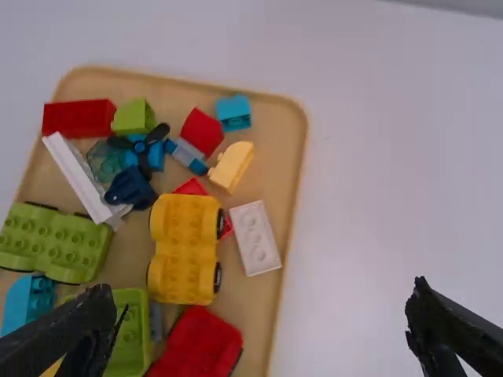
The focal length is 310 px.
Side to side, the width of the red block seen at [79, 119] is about 0.04 m.
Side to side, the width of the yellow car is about 0.05 m.
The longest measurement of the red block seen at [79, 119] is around 0.07 m.
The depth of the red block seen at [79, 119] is 0.30 m.
